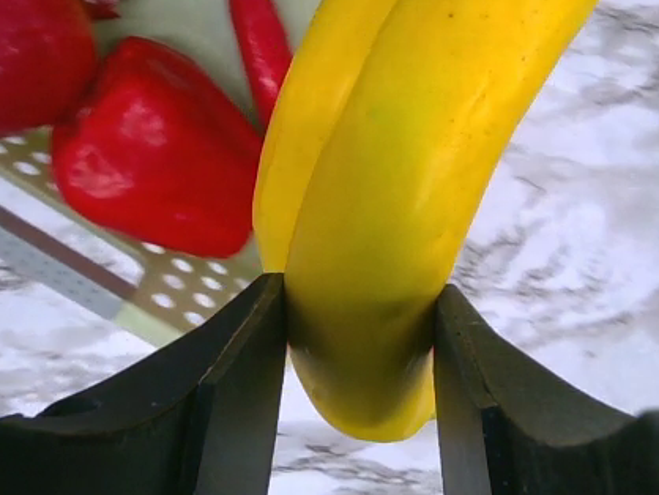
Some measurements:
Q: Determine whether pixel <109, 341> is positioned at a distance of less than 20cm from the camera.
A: no
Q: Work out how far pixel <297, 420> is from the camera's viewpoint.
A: 35.6cm
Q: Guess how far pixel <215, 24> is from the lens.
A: 27.2cm
